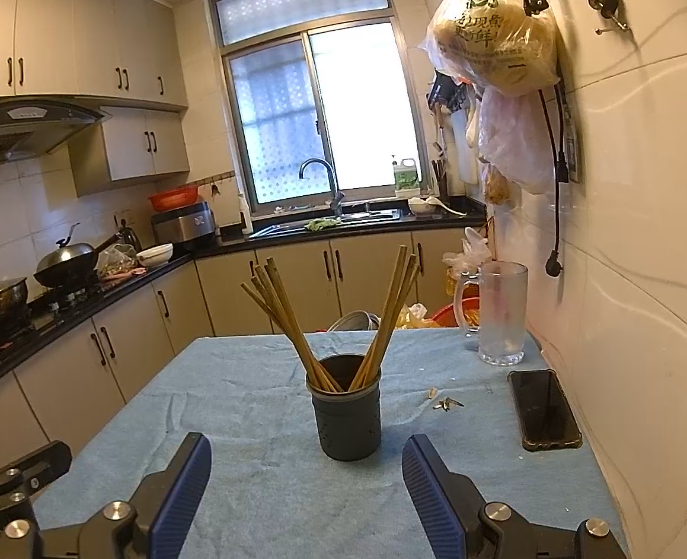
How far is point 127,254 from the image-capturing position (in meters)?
1.540

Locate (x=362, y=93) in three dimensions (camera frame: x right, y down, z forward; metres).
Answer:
(0.139, -1.140, 2.019)

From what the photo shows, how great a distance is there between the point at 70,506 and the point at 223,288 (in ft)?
5.055

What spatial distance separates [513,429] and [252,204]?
86.38 inches

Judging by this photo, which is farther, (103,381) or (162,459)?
(103,381)

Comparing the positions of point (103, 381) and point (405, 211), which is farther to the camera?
point (405, 211)

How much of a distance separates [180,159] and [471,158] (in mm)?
1710

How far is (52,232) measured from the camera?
4.511 ft

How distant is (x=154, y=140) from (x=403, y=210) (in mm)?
1477

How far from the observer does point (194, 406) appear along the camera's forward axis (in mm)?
509

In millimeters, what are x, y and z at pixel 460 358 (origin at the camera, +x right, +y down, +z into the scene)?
(193, 122, 567)

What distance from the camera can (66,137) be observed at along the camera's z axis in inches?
49.38

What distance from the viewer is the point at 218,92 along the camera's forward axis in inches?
79.75

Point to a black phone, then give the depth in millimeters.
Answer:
[544, 408], 399 millimeters

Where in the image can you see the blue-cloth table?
[298, 548]

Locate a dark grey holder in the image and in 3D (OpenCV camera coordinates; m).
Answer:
(348,420), at (0.007, 0.145, 0.358)

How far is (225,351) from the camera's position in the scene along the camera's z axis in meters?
0.689

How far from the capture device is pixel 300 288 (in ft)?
5.655

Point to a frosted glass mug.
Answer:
[499, 313]

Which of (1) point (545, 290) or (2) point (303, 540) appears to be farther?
(1) point (545, 290)

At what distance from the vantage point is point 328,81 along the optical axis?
202.8cm
